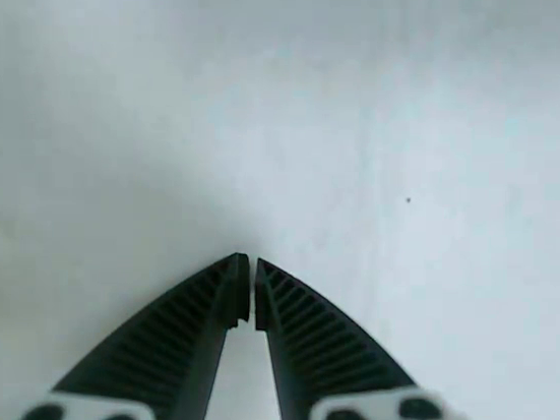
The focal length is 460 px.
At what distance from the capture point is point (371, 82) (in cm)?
11.6

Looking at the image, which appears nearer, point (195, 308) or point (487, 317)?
point (195, 308)

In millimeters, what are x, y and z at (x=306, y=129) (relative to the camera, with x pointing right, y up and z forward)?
(7, 20, 116)

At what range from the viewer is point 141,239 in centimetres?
11.7

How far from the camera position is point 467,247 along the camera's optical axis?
126mm

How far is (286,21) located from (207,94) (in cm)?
2.6

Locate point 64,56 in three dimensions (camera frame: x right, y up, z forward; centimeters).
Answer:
(-5.1, 3.6, 10.8)

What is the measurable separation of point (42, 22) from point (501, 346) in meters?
0.147

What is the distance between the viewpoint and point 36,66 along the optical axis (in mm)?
108

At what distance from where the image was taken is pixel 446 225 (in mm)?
124

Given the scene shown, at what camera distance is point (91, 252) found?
116mm

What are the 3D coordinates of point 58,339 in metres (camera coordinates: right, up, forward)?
(-0.058, -0.034, 0.119)

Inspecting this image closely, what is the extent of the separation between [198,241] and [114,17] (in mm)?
58

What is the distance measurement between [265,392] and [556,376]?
0.279 ft

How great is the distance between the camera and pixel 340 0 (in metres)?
0.112

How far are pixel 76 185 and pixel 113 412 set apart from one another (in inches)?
2.36

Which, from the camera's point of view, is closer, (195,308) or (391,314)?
(195,308)

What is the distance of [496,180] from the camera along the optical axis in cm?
12.3

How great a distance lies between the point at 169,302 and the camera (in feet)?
0.344

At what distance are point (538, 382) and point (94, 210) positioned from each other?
0.438 feet
